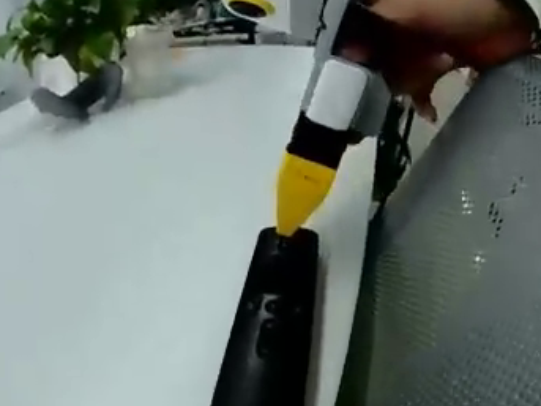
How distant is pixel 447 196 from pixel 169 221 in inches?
7.29

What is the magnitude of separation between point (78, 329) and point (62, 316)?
0.018 meters

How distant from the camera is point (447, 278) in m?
0.139

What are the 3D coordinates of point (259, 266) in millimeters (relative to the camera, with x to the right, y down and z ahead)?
(-6, 33, 174)

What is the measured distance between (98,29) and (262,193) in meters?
0.488

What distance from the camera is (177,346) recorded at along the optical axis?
0.482 ft

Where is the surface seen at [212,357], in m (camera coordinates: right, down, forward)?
(-0.027, 0.072, 0.143)

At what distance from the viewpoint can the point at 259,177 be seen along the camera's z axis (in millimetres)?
292

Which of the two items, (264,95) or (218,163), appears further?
(264,95)

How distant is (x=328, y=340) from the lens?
152 millimetres

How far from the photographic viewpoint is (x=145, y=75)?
569 mm

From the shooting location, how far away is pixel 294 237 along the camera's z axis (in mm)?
190

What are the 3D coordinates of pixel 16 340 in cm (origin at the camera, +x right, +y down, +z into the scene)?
(-15.0, 7.2, 14.1)

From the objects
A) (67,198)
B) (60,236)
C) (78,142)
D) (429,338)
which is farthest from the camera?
(78,142)

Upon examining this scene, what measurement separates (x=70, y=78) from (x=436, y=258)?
0.687 meters

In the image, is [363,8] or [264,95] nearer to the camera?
[363,8]

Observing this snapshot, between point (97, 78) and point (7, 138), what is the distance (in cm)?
22.0

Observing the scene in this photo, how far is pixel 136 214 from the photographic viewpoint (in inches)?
9.68

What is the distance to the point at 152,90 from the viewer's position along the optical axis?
0.592 metres

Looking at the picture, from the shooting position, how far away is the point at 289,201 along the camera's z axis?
0.562 feet

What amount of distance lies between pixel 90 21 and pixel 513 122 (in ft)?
2.053

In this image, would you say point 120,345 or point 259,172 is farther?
point 259,172

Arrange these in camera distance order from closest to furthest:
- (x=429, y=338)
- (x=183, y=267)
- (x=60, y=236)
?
(x=429, y=338), (x=183, y=267), (x=60, y=236)
